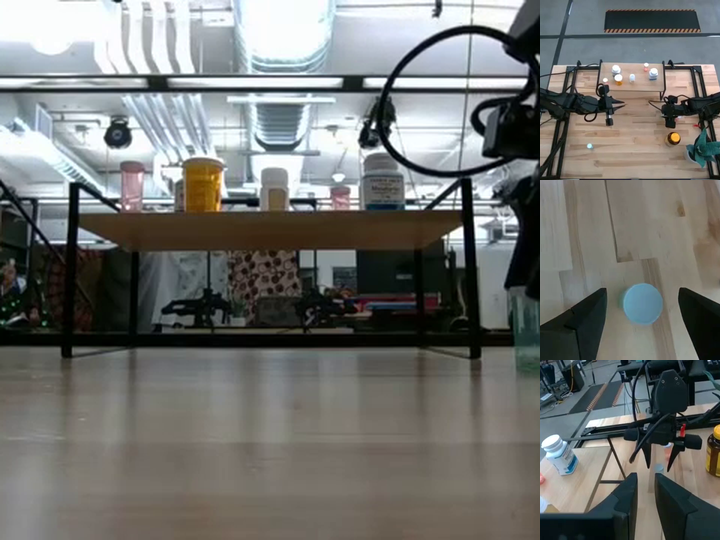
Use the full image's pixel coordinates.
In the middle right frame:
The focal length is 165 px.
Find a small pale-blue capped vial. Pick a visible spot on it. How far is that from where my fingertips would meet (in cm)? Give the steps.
Where the fingertips would meet: at (647, 297), depth ≈ 10.9 cm
Small pale-blue capped vial: at (642, 303), depth ≈ 10.5 cm
Ahead = object depth - fingertip depth = 10.5 - 10.9 = -0.4 cm
Right of the fingertips ≈ -0.3 cm
Down from the fingertips ≈ 0.3 cm
Distance = √(ahead² + right² + down²) = √((-0.4)² + (-0.3)² + 0.3²) = 0.6 cm
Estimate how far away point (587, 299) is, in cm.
8.5
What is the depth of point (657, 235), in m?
0.181
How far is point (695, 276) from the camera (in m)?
0.180
